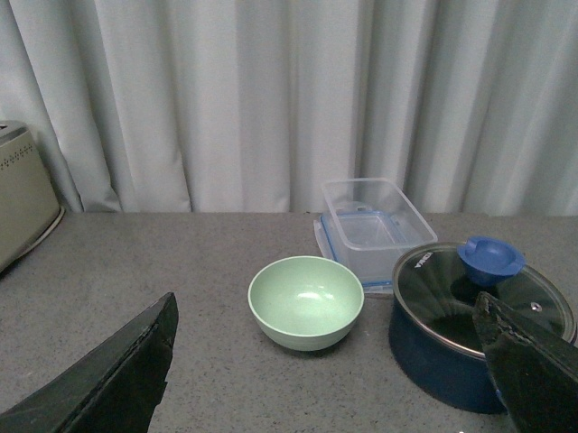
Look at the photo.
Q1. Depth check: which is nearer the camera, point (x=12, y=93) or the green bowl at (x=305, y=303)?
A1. green bowl at (x=305, y=303)

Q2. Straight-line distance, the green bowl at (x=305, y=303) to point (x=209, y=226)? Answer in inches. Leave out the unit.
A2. 10.5

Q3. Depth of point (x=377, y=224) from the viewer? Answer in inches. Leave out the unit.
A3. 25.8

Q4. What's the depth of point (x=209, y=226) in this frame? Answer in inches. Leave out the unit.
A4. 25.7

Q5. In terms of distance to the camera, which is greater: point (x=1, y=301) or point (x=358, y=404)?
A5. point (x=1, y=301)

